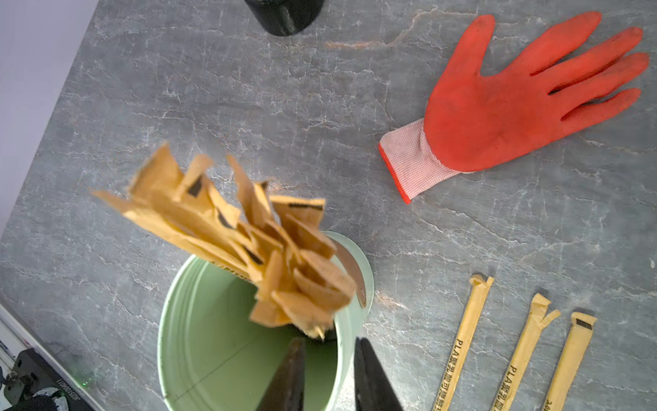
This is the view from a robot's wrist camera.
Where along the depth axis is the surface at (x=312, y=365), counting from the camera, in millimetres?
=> Depth: 200 mm.
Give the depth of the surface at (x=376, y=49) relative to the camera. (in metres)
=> Maybe 0.289 m.
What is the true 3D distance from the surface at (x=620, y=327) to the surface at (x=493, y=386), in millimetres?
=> roughly 110 mm
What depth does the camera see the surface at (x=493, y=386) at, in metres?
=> Roughly 0.233 m from the viewpoint.
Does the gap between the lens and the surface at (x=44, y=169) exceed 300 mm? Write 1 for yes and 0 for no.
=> 1
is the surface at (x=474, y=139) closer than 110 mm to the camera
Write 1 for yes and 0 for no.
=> 0
